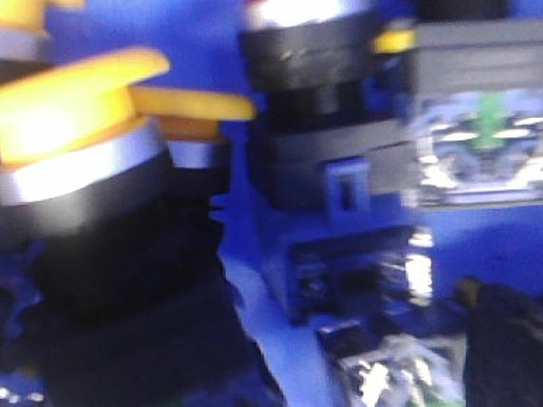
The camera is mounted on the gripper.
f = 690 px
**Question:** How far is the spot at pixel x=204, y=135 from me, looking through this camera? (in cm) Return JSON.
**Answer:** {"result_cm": 13.4}

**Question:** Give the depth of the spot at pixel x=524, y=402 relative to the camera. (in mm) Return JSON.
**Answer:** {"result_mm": 89}

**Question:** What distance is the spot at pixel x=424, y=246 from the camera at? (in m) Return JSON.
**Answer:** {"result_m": 0.143}

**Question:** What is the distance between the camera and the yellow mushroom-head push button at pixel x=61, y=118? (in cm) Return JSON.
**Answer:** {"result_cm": 10.0}

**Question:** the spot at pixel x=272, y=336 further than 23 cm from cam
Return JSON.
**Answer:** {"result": false}

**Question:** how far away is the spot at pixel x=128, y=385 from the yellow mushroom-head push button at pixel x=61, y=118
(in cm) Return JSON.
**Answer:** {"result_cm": 4.2}

